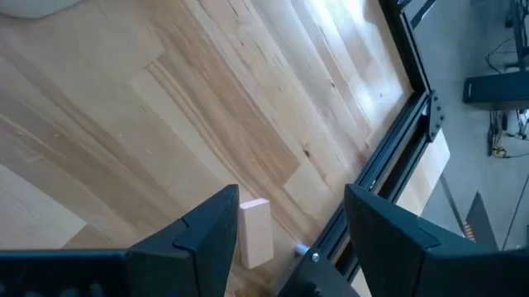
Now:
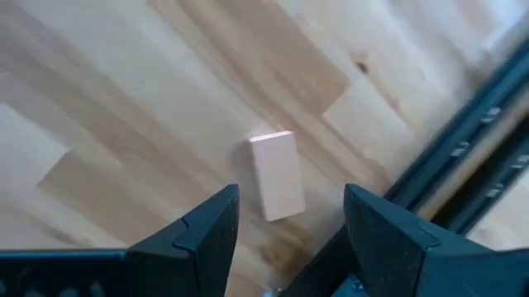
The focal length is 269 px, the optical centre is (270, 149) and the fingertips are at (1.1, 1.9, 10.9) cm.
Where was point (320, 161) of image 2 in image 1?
[280, 219]
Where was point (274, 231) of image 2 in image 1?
[248, 276]
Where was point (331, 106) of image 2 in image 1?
[289, 179]
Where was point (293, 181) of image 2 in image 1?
[269, 236]
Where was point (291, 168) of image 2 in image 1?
[268, 227]
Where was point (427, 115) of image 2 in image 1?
[340, 184]
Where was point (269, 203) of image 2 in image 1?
[253, 254]
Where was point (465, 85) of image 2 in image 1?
[357, 164]
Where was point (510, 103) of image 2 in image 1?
[381, 175]
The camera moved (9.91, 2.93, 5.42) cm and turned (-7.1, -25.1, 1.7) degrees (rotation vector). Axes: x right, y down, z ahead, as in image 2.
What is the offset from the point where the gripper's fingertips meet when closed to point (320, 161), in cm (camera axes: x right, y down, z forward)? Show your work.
Match in image 1: (280, 219)
Lens distortion: small
With the camera's turn undone = (280, 219) rotated by (7.1, 25.1, -1.7) degrees = (408, 188)
Parallax in x = 408 - 320 = 88 px
Pixels from centre = 408 - 270 = 138 px
Depth = (focal length × move right - pixels from centre × move ahead) / parallax = (269 × 9.91 - 138 × 5.42) / 88 = (2665.79 - 747.96) / 88 = 1917.83 / 88 = 21.8 cm
Right of the camera = (x - centre x) × depth / focal length = (320 - 270) × 21.8 / 269 = 4.1 cm
Down from the camera = (y - centre y) × depth / focal length = (161 - 149) × 21.8 / 269 = 1.0 cm
From the fingertips = (right, down, depth) - fingertips = (4.1, 1.0, 21.8) - (1.1, 1.9, 10.9) = (3.0, -0.9, 10.9) cm
Between the fingers? no
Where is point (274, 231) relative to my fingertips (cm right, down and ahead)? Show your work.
Match in image 1: (248, 276)
Lens distortion: small
With the camera's turn undone = (248, 276) rotated by (7.1, 25.1, -1.7) degrees = (372, 242)
Parallax in x = 372 - 274 = 98 px
Pixels from centre = 372 - 270 = 102 px
Depth = (focal length × move right - pixels from centre × move ahead) / parallax = (269 × 9.91 - 102 × 5.42) / 98 = (2665.79 - 552.84) / 98 = 2112.95 / 98 = 21.6 cm
Right of the camera = (x - centre x) × depth / focal length = (274 - 270) × 21.6 / 269 = 0.3 cm
Down from the camera = (y - centre y) × depth / focal length = (231 - 149) × 21.6 / 269 = 6.6 cm
From the fingertips = (right, down, depth) - fingertips = (0.3, 6.6, 21.6) - (1.1, 1.9, 10.9) = (-0.8, 4.7, 10.7) cm
Between the fingers? no
